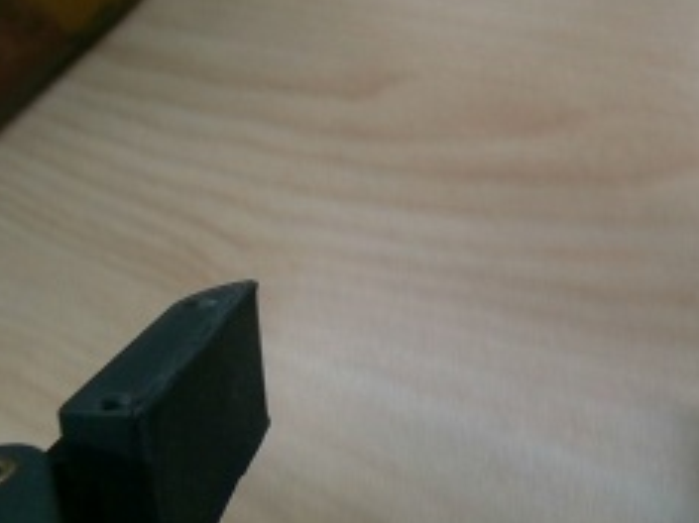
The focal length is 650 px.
depth of point (572, 488) (millimetres): 108
3D dist point (408, 147) to point (96, 408) (millimetres): 116
viewer distance to point (649, 268) (millimetres): 127
point (96, 408) vs point (682, 227) closest: point (96, 408)
point (450, 105) depth (millimetres): 171
viewer distance to point (408, 147) (millimetres): 167
